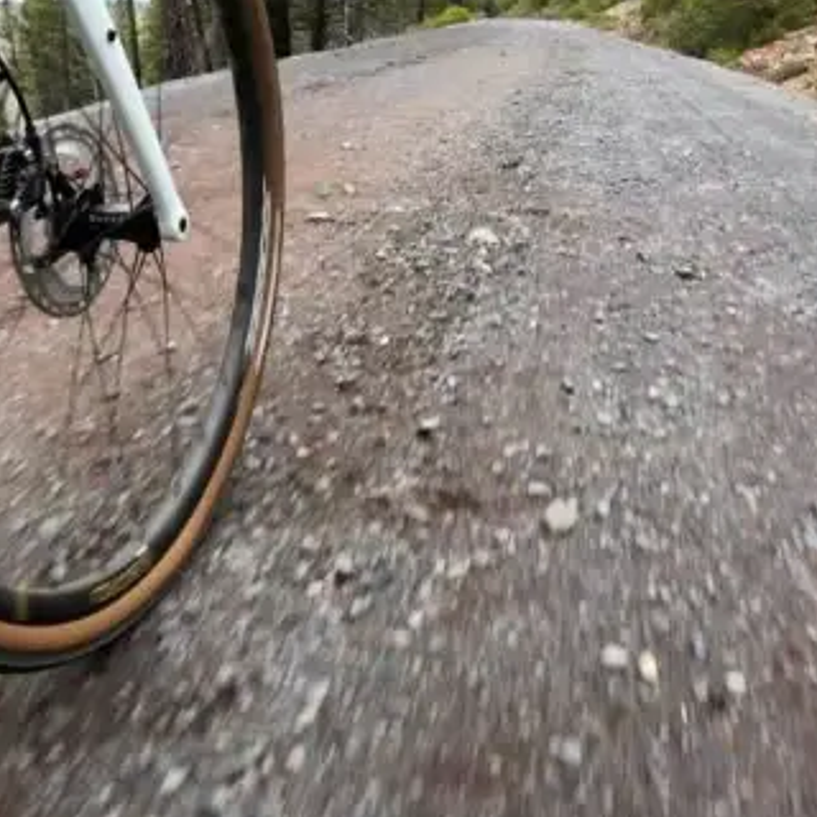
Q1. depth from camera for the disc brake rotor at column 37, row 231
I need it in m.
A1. 0.961 m

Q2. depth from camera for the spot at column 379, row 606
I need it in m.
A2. 1.019 m

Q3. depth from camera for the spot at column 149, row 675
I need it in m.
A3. 0.948 m

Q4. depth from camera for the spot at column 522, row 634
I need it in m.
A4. 0.971 m

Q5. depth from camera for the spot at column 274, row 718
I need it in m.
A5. 0.901 m

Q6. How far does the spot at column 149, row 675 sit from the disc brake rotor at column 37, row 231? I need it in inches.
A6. 13.9 in

